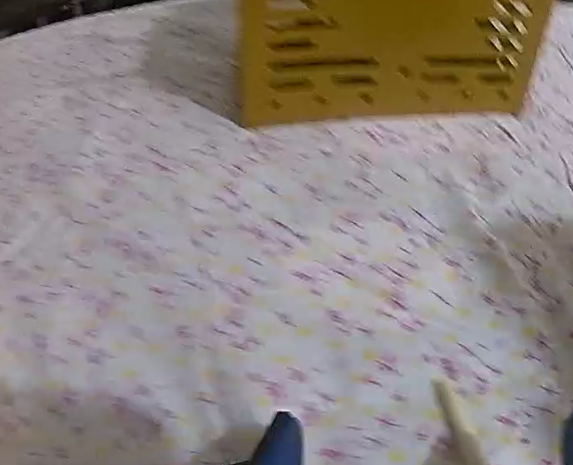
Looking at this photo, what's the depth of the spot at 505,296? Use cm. 17.1
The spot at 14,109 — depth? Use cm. 27.7
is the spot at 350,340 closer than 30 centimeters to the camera yes
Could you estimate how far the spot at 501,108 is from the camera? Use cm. 25.3
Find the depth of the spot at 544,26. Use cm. 21.9
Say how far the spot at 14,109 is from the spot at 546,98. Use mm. 318
